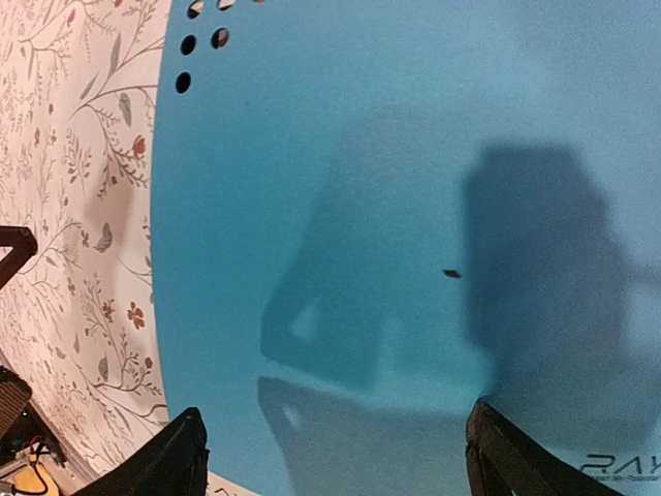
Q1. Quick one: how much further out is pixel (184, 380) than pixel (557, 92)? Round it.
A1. About 6cm

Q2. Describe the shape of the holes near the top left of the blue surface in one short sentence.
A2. The holes are round.

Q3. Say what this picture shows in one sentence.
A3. A flat blue sheet-like object with holes near one corner lies on a pale surface with a floral pattern, with shadows cast across it and dark gripper fingers at the bottom edge.

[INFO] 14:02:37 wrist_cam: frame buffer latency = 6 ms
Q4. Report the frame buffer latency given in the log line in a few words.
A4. 6 ms

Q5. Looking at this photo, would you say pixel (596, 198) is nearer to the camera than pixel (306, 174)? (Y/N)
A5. Y

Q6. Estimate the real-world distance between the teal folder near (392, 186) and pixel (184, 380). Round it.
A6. About 12cm

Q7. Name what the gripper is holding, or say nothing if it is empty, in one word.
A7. Nothing

